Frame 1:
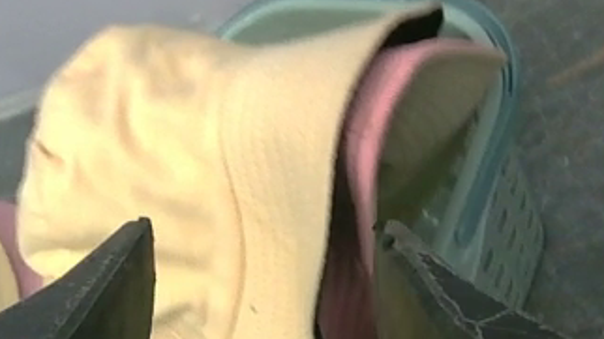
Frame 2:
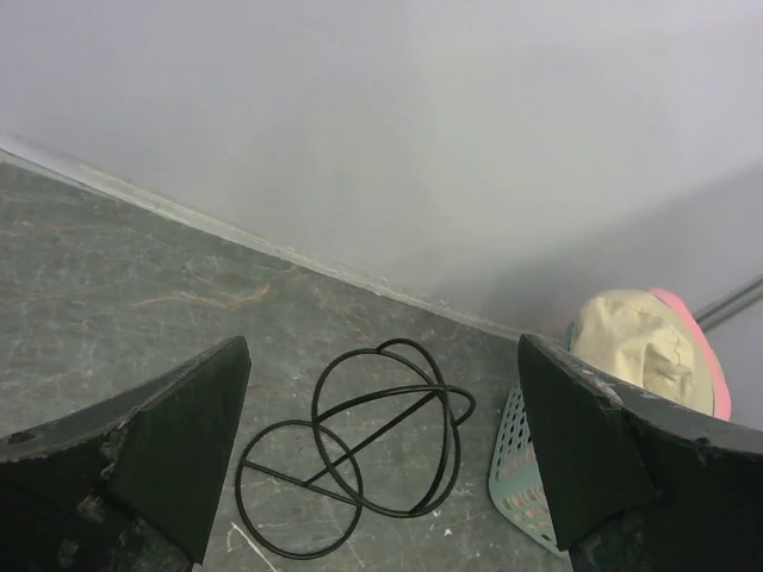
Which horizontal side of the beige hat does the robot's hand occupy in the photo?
left
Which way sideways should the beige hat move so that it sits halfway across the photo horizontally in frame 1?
right
